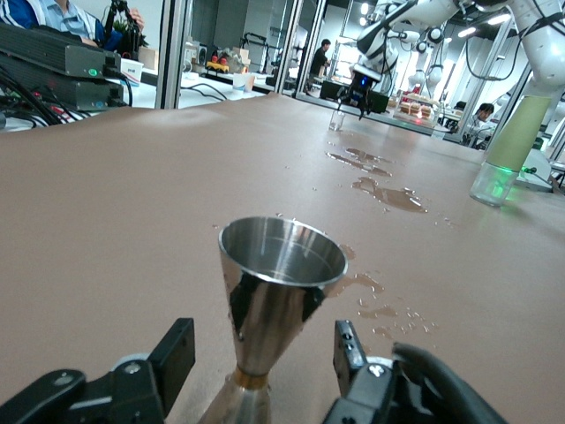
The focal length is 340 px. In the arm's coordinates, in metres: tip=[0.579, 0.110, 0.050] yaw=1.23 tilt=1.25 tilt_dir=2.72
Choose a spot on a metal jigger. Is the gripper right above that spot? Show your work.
Metal jigger: at (281, 265)
Going straight down, the gripper lands at: (263, 345)
Offset right in the picture ≈ -0.002 m
Offset up in the picture ≈ -0.002 m
Picture right, in the arm's axes = (cos(yaw), sin(yaw)) = (cos(1.23), sin(1.23)) = (0.334, 0.942)
Picture up, in the arm's axes = (-sin(yaw), cos(yaw)) = (-0.942, 0.334)
Move = offset right * picture right + offset up * picture up = -0.002 * (0.334, 0.942) + (-0.002) * (-0.942, 0.334) = (0.001, -0.003) m
Target = tip + move = (0.579, 0.110) + (0.001, -0.003) = (0.580, 0.107) m
Length of the move = sqrt(0.001^2 + (-0.003)^2) = 0.003 m
Lined up (within 0.02 m)? 0.003 < 0.02, so yes
